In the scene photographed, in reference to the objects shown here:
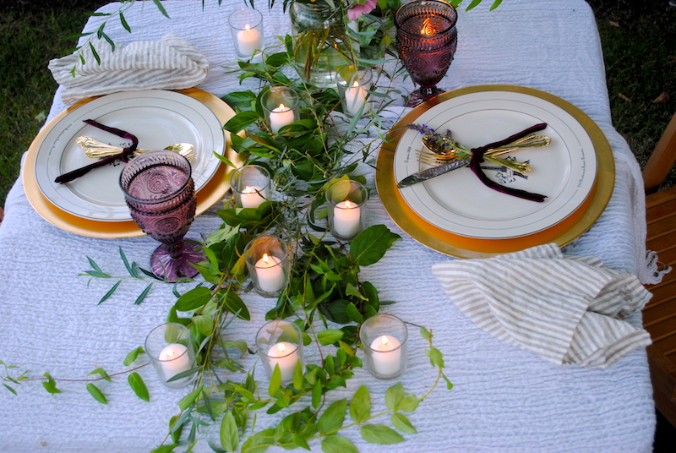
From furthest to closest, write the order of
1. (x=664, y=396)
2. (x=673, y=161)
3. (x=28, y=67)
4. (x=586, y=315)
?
1. (x=28, y=67)
2. (x=673, y=161)
3. (x=664, y=396)
4. (x=586, y=315)

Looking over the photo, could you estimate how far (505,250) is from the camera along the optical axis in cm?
78

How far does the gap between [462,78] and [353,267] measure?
46cm

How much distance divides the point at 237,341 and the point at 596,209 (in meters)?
0.51

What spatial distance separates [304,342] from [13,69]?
2179 mm

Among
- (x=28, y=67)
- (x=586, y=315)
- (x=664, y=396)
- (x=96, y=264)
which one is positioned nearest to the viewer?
(x=586, y=315)

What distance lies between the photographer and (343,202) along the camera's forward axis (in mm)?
790

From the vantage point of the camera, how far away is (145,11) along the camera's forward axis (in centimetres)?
121

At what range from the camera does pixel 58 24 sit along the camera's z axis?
8.00 ft

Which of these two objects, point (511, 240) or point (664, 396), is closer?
point (511, 240)

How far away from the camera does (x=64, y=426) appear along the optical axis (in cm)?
68

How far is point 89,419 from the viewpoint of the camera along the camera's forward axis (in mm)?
681

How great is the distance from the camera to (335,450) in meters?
0.61

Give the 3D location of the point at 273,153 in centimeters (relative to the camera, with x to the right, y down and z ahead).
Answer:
(-10, -11, 89)

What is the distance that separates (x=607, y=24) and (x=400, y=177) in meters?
1.87

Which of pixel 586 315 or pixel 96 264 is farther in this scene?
pixel 96 264

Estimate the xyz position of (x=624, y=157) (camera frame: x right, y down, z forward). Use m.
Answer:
(0.43, -0.10, 0.89)

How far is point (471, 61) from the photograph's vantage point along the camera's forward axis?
1.07 metres

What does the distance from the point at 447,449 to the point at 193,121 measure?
0.64 meters

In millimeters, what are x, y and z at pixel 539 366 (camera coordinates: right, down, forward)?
(237, 164, 696)

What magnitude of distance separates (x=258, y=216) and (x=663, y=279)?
853 millimetres

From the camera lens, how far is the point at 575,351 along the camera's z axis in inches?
27.1
